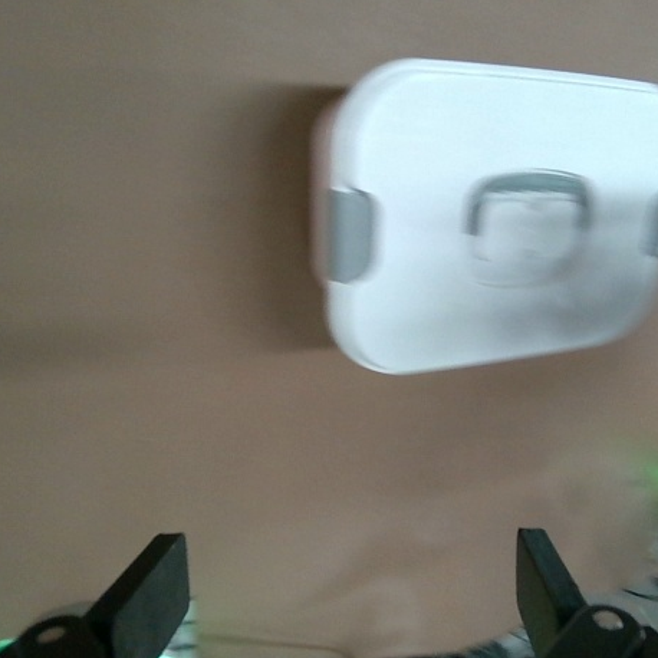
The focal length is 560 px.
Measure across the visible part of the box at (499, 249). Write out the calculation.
Real size ≈ 24.3 cm
Edge pixels: (496, 362), (504, 66)
Size in the image = √((504 − 496)² + (362 − 66)²) = 296 px
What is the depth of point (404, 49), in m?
0.519
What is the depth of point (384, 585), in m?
0.779
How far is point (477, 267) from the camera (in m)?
0.458
